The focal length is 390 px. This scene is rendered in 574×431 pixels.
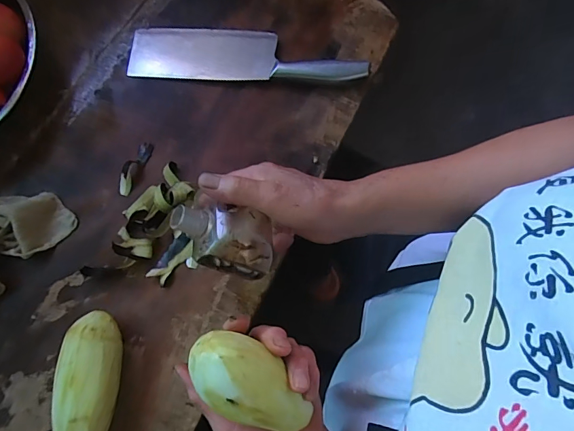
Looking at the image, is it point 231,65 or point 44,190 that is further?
point 231,65

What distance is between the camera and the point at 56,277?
392 millimetres

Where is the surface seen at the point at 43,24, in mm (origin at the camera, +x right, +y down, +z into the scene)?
(-300, -235, 469)

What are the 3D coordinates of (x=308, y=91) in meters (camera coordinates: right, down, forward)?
(0.026, -0.150, 0.471)

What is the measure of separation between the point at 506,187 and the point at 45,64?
1.627ft

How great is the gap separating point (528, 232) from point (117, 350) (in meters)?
0.33

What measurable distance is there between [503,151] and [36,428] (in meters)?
0.47

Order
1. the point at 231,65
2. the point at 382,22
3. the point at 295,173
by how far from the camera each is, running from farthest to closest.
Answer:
the point at 382,22 → the point at 231,65 → the point at 295,173

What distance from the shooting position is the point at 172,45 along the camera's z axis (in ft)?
1.59

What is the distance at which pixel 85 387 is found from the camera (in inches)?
12.41

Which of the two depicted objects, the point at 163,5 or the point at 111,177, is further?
the point at 163,5

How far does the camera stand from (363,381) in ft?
1.10

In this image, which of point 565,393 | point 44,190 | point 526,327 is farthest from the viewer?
point 44,190

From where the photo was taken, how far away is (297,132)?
17.95 inches

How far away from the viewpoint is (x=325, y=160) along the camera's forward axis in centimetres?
44.7

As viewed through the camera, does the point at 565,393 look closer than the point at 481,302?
Yes

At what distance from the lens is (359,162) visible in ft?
1.90

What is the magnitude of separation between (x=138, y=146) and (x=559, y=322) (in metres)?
0.41

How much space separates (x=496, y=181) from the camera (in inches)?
11.63

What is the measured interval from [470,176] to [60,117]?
1.435 feet

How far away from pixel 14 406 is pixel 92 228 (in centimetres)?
17.8

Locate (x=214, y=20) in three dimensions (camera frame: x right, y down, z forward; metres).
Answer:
(-0.094, -0.252, 0.500)

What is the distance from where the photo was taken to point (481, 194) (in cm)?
29.5
